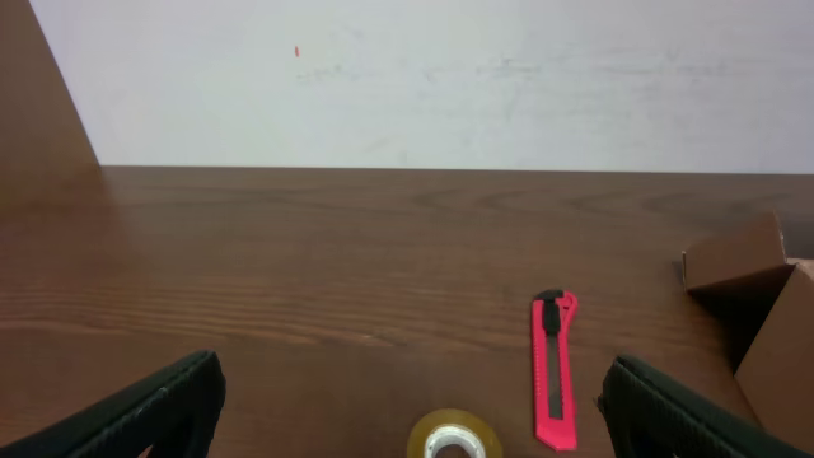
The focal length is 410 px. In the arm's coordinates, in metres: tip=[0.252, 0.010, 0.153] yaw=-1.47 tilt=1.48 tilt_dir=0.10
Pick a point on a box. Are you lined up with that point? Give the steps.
Box: pixel (751, 284)
Where the gripper would land if lowered straight down: below the picture
Offset right in the picture ≈ 0.244 m
Offset up in the picture ≈ 0.167 m
Picture right, in the arm's axes = (cos(yaw), sin(yaw)) = (cos(-1.47), sin(-1.47)) = (0.101, -0.995)
Picture up, in the arm's axes = (-sin(yaw), cos(yaw)) = (0.995, 0.101)
Move = offset right * picture right + offset up * picture up = 0.244 * (0.101, -0.995) + 0.167 * (0.995, 0.101) = (0.191, -0.226) m
New position = tip + move = (0.252, 0.010) + (0.191, -0.226) = (0.443, -0.216) m
Length of the move = sqrt(0.191^2 + (-0.226)^2) = 0.296 m
Lined up (within 0.02 m)? 0.296 >= 0.02, so no
